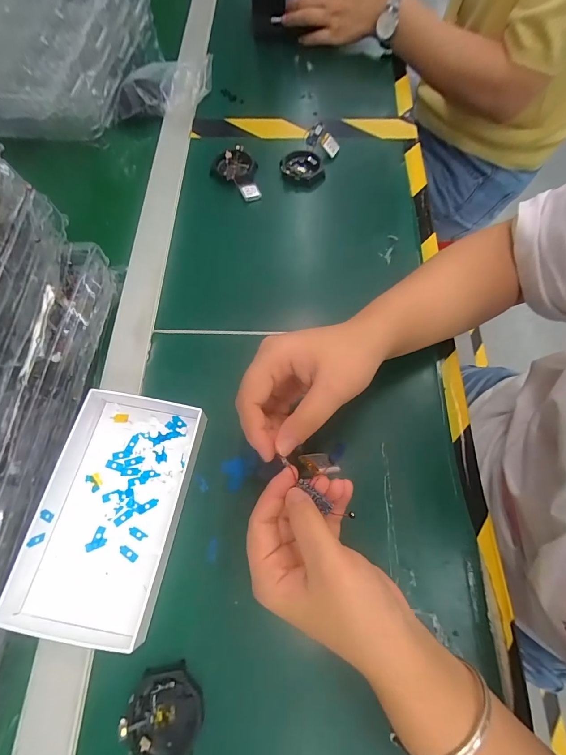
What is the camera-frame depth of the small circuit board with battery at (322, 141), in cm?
43.6
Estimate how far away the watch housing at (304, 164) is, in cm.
43.5
